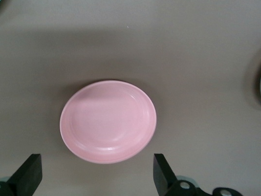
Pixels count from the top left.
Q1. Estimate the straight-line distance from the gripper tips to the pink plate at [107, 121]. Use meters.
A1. 0.243

